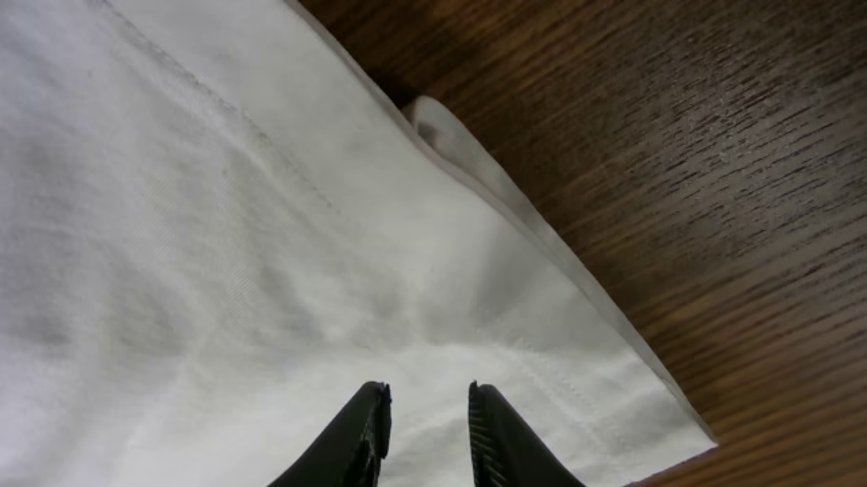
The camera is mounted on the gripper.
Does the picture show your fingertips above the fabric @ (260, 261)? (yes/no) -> No.
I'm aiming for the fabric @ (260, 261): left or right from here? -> My answer: left.
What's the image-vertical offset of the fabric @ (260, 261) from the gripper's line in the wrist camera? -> Estimate: 2.3 cm up.
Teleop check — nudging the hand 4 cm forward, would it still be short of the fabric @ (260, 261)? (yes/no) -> No
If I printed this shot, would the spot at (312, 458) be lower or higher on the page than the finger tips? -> In the shot, the spot at (312, 458) appears lower than the finger tips.
